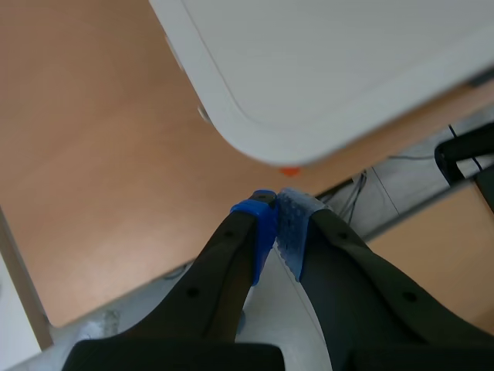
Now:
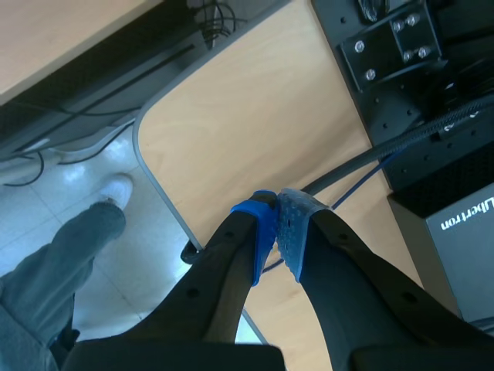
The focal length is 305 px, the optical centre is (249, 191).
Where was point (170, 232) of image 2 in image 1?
[279, 330]
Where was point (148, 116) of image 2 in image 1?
hidden
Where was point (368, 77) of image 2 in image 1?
out of view
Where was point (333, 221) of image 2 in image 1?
on the gripper
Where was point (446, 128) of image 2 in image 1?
out of view
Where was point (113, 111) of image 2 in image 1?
hidden
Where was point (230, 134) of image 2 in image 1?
hidden
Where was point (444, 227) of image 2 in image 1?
out of view
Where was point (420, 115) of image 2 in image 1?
out of view
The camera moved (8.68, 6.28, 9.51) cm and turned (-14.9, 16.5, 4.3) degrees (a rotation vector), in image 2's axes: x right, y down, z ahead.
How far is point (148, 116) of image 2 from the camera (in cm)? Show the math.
In image 1: hidden, so can't triangulate
Estimated depth ≈ 32.4 cm
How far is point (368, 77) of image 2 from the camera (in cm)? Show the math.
In image 1: out of view, so can't triangulate
Estimated depth ≈ 31.2 cm
